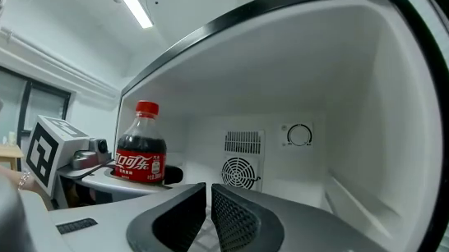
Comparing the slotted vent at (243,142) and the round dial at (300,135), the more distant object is the slotted vent.
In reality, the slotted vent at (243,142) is 4.7 centimeters wide.
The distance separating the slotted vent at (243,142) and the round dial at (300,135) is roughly 11.5 centimeters.
